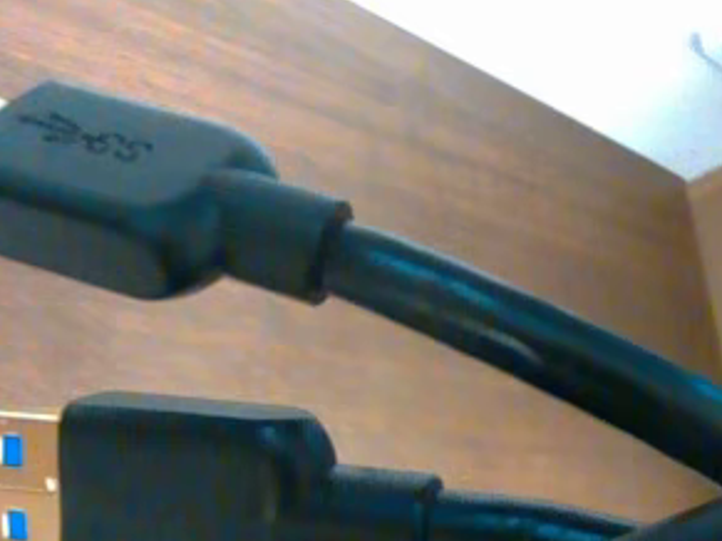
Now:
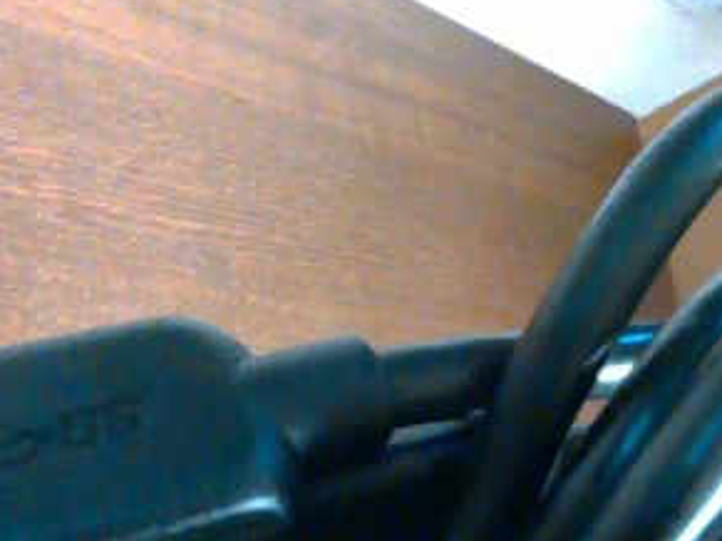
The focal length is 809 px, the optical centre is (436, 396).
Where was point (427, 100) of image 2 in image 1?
[485, 163]
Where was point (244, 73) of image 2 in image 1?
[315, 136]
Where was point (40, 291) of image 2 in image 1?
[118, 340]
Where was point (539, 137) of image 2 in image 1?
[591, 199]
